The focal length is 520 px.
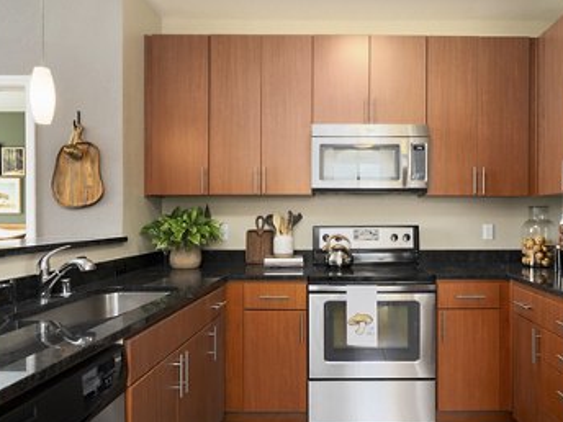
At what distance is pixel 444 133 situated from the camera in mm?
3250

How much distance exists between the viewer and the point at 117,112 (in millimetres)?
3092

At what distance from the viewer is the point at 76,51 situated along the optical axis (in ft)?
10.2

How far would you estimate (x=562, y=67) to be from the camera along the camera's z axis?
2733mm

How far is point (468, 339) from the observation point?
115 inches

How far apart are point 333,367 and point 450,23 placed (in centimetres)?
242

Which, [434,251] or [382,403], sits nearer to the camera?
[382,403]

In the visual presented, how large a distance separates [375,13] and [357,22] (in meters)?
0.17

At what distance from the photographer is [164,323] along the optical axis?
2.04m

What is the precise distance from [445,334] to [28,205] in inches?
98.3

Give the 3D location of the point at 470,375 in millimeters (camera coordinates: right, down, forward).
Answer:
(1103, 960, 2913)

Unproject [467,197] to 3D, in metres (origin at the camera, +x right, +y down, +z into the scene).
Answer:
(1.26, -0.09, 3.41)

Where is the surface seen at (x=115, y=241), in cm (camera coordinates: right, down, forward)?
(-89, 17, 295)

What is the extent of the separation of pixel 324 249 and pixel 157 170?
1.19m

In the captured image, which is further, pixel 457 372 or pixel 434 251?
pixel 434 251

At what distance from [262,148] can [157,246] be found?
2.94ft

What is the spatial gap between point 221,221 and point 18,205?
4381 mm

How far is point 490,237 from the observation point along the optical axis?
3.50 m

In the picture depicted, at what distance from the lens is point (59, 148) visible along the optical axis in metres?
3.13

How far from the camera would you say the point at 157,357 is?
196 cm
